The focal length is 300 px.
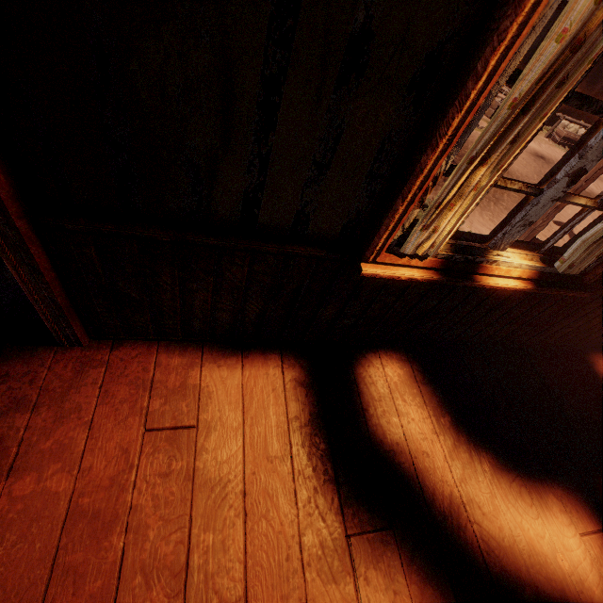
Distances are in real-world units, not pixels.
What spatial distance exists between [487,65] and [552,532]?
2395mm

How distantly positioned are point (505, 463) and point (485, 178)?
180 cm

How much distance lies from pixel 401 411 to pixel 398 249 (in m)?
1.12

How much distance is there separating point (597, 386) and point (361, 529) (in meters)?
2.60

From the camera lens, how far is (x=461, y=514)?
1677mm

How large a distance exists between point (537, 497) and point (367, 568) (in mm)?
1234

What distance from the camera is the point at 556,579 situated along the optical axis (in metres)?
1.61

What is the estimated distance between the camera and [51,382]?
1.53 meters

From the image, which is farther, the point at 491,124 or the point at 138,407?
the point at 138,407

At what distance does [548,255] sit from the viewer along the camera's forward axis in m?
1.76

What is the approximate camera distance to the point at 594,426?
7.72ft

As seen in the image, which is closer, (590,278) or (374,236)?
(374,236)

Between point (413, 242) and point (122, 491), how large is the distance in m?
1.73

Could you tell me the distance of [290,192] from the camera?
1180 millimetres

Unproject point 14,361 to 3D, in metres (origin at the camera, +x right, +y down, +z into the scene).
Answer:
(-1.47, 0.31, 1.54)

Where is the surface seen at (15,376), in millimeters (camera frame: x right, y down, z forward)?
(-1425, 373, 1502)

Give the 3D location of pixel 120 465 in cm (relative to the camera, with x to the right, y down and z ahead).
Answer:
(-84, 76, 140)

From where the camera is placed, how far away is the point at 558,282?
71.0 inches

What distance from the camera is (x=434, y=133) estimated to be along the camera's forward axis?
1005 millimetres

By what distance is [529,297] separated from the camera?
1994mm

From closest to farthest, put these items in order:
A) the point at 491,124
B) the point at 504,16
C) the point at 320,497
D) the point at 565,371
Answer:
the point at 504,16 → the point at 491,124 → the point at 320,497 → the point at 565,371

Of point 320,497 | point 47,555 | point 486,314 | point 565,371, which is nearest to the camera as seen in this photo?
point 47,555

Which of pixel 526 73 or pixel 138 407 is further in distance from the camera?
pixel 138 407
